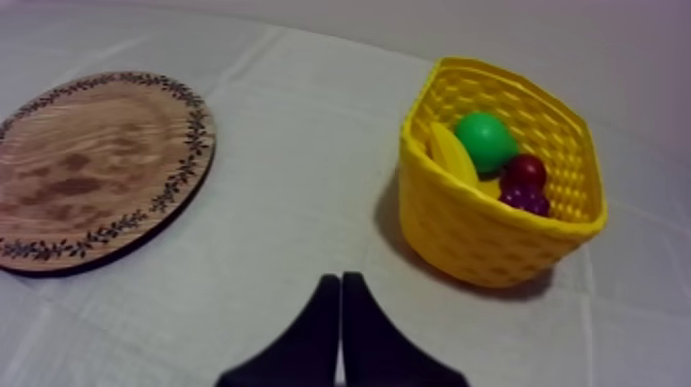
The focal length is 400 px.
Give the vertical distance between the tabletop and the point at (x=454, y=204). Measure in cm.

9.0

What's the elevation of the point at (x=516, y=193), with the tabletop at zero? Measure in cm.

4.0

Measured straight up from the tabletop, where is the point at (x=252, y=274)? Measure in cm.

0.0

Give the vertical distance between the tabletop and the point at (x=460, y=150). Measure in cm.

4.4

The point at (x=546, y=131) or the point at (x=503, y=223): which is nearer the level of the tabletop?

point at (x=546, y=131)

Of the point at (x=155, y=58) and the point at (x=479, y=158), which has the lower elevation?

point at (x=155, y=58)

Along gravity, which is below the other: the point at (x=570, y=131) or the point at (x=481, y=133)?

point at (x=481, y=133)

